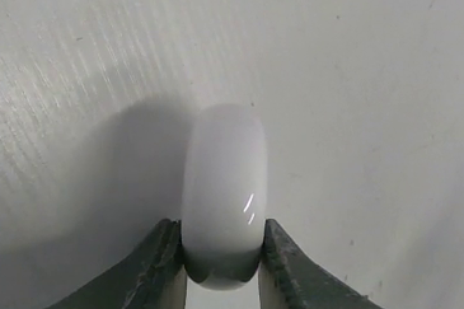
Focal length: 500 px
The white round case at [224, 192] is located 1.5 inches from the end effector's fingertips.
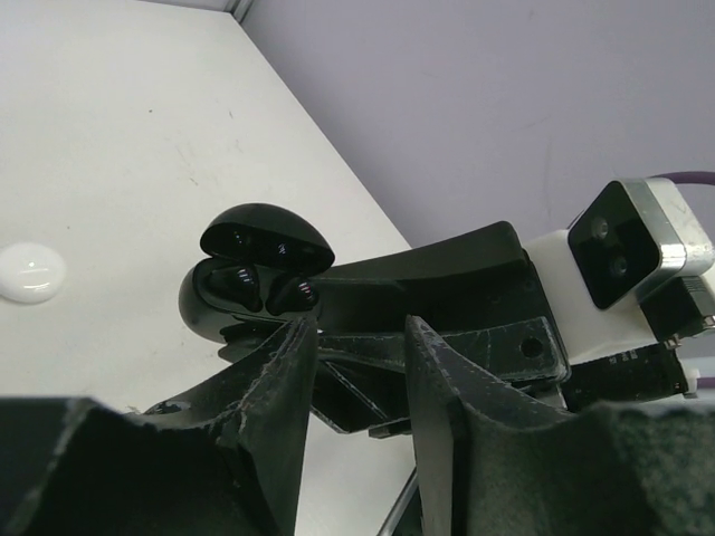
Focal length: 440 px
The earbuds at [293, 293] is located 1.0 inches from the end effector's fingertips.
